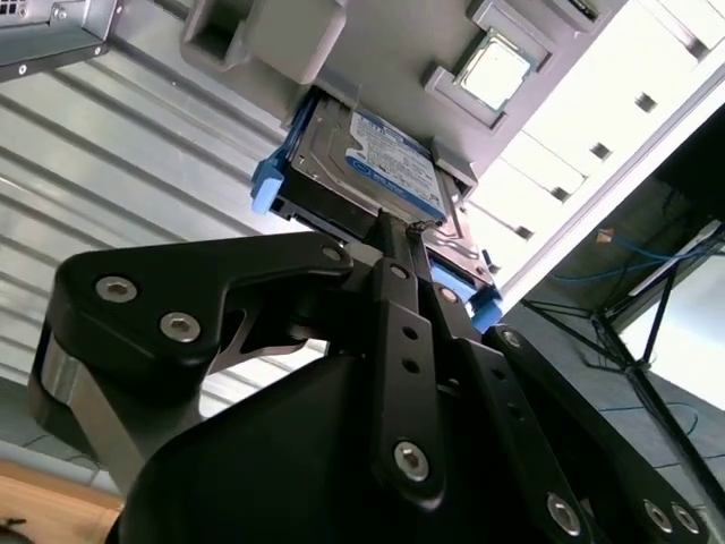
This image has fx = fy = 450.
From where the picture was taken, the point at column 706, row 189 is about 1076 millimetres away.
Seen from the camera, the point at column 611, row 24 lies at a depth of 275 millimetres.
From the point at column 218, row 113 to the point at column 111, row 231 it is 140 millimetres.
